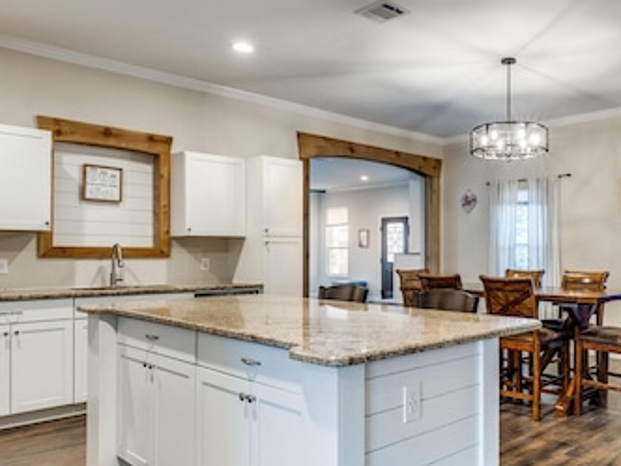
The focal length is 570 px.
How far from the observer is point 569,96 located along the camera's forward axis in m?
5.38

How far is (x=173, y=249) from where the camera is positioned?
5.49 m

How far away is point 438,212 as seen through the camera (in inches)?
299

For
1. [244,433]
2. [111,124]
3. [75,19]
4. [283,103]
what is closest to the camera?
[244,433]

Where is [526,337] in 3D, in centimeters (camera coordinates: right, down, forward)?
(155, 75, 388)

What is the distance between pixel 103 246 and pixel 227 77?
179 centimetres

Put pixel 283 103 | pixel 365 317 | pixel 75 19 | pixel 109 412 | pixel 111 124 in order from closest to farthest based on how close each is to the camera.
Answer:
pixel 365 317 < pixel 109 412 < pixel 75 19 < pixel 111 124 < pixel 283 103

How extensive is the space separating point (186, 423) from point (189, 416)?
6cm

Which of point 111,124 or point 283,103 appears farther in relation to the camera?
point 283,103

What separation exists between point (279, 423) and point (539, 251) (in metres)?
5.24

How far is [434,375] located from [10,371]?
3280mm

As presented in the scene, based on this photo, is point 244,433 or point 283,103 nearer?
point 244,433

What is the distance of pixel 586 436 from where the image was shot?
335 centimetres

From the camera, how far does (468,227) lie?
23.9ft

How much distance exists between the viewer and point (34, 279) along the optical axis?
4801 millimetres

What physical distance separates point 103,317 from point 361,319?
1470 millimetres

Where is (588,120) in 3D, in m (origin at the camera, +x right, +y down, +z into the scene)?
(3.11, -1.27, 6.02)

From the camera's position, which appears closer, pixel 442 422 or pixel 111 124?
pixel 442 422

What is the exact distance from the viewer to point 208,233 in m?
5.38

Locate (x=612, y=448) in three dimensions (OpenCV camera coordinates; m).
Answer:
(1.80, 1.29, 3.12)

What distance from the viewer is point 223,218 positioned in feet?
17.9

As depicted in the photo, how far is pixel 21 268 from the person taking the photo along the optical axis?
4749 mm

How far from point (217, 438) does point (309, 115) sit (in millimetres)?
4491
